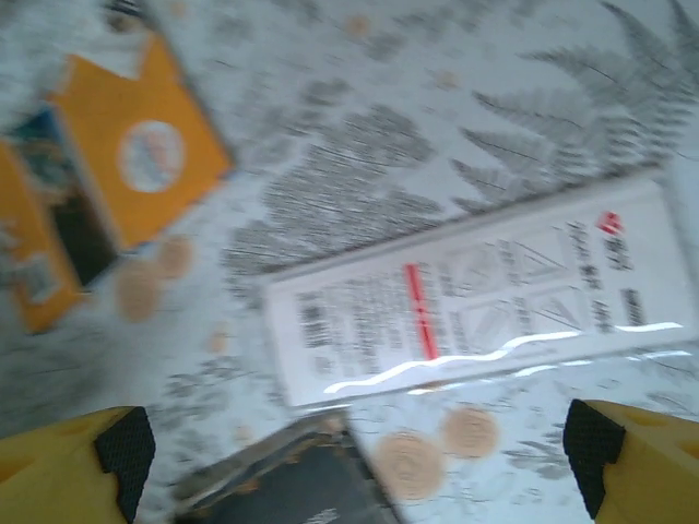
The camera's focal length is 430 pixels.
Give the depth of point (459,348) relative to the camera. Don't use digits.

twenty-three centimetres

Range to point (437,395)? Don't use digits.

twenty-three centimetres

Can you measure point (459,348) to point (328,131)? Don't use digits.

fifteen centimetres

